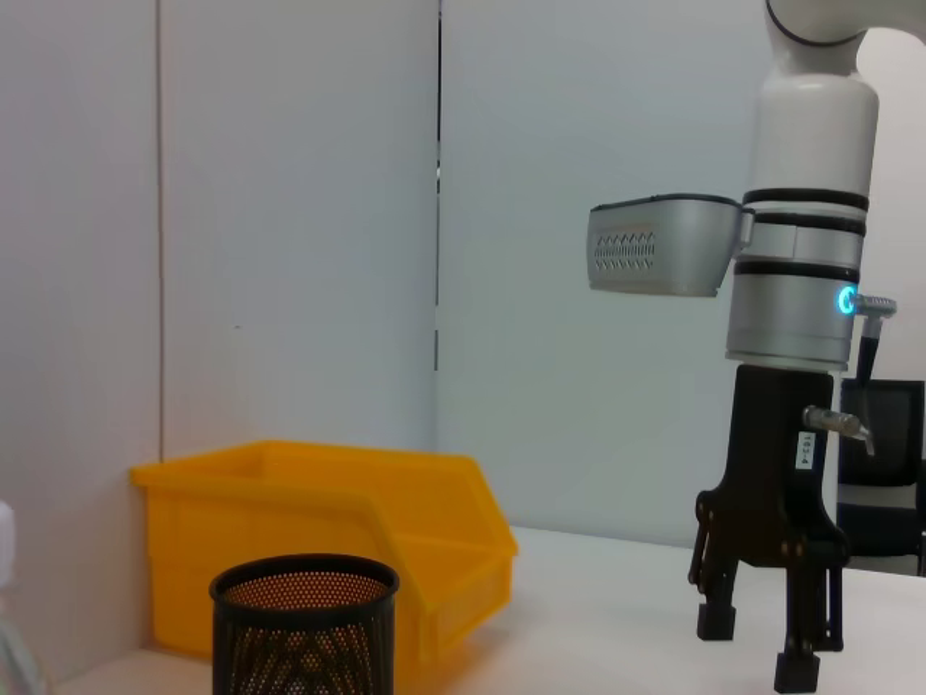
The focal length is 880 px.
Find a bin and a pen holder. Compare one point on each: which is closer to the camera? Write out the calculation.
Bin: pixel (334, 527), depth ≈ 50.8 cm
Pen holder: pixel (304, 623), depth ≈ 35.5 cm
Comparison: 35.5 < 50.8
Answer: pen holder
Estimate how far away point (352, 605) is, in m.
0.36
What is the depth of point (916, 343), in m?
2.50
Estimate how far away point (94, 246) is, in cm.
53.7
